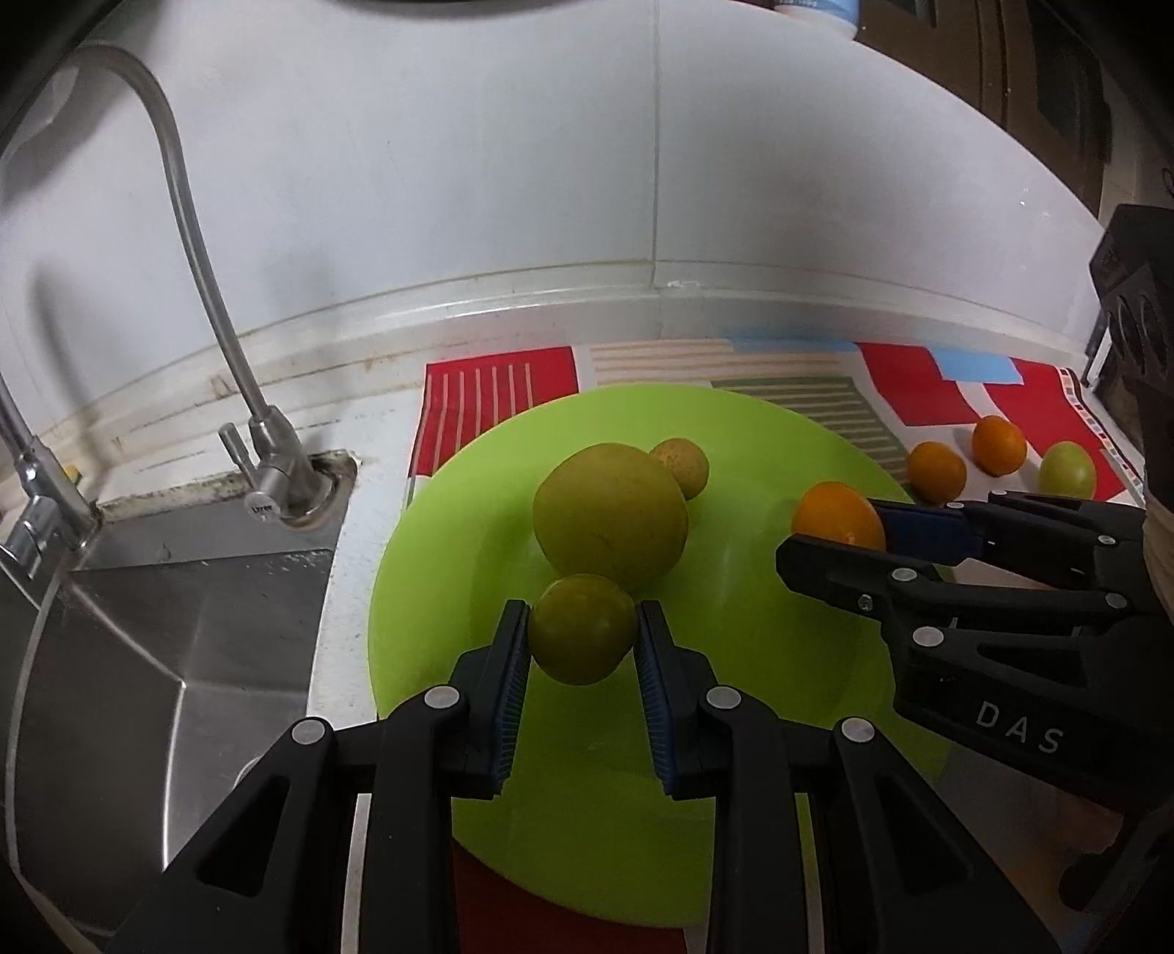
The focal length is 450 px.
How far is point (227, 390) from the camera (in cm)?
24.1
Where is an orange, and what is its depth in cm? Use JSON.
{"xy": [829, 511], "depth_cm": 13.5}
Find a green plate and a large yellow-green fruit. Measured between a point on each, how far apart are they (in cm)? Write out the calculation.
Green plate: at (580, 826), depth ≈ 9.6 cm
Large yellow-green fruit: at (609, 511), depth ≈ 13.0 cm
Gap in the image plane ≈ 8.3 cm
Depth gap = 13.0 − 9.6 = 3.4 cm
Distance = √(gap in the image plane² + depth gap²) = √(8.3² + 3.4²) = 9.0 cm
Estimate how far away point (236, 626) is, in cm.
17.3
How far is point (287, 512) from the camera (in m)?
0.21
